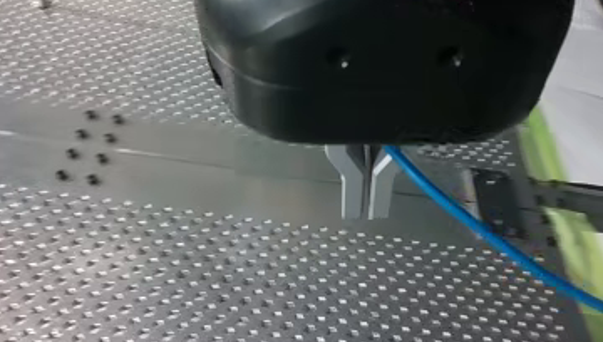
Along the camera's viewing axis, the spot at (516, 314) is 19.5 inches out.
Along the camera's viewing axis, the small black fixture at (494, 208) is 22.9 inches out.
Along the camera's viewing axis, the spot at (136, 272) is 18.7 inches out.
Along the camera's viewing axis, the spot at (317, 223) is 21.2 inches out.
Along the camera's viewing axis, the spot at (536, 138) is 26.7 inches out.
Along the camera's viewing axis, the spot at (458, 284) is 20.1 inches out.
